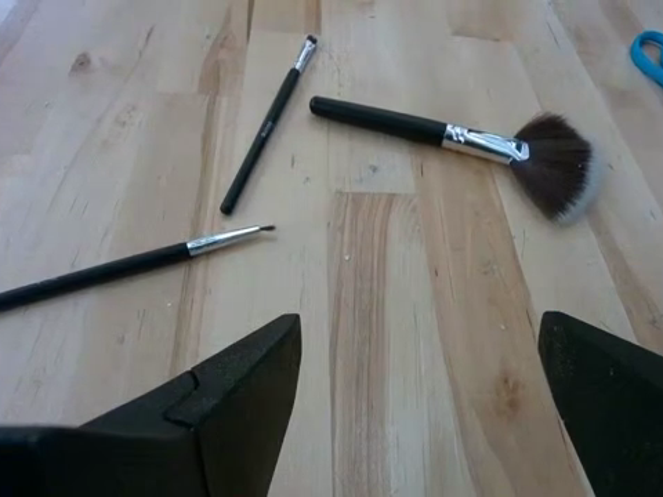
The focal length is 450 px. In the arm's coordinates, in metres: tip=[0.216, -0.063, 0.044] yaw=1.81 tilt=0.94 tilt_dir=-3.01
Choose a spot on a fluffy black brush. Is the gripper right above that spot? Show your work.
Fluffy black brush: pixel (453, 138)
Where the gripper would land: (385, 397)
Offset right in the image: about 0.034 m
Offset up in the image: about 0.128 m
Image right, in the arm's axes = (cos(yaw), sin(yaw)) = (cos(1.81), sin(1.81)) = (-0.237, 0.972)
Image up, in the arm's axes = (-sin(yaw), cos(yaw)) = (-0.972, -0.237)
Move = offset right * image right + offset up * image up = 0.034 * (-0.237, 0.972) + 0.128 * (-0.972, -0.237) = (-0.132, 0.003) m
New position = tip + move = (0.216, -0.063) + (-0.132, 0.003) = (0.084, -0.060) m
Length of the move = sqrt((-0.132)^2 + 0.003^2) = 0.132 m
Lined up (within 0.02 m)? 0.132 >= 0.02, so no
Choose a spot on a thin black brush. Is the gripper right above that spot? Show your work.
Thin black brush: pixel (102, 269)
Where the gripper would land: (385, 397)
Offset right in the image: about -0.107 m
Offset up in the image: about 0.042 m
Image right, in the arm's axes = (cos(yaw), sin(yaw)) = (cos(1.81), sin(1.81)) = (-0.237, 0.972)
Image up, in the arm's axes = (-sin(yaw), cos(yaw)) = (-0.972, -0.237)
Move = offset right * image right + offset up * image up = -0.107 * (-0.237, 0.972) + 0.042 * (-0.972, -0.237) = (-0.015, -0.114) m
New position = tip + move = (0.216, -0.063) + (-0.015, -0.114) = (0.201, -0.177) m
Length of the move = sqrt((-0.015)^2 + (-0.114)^2) = 0.115 m
Lined up (within 0.02 m)? 0.115 >= 0.02, so no
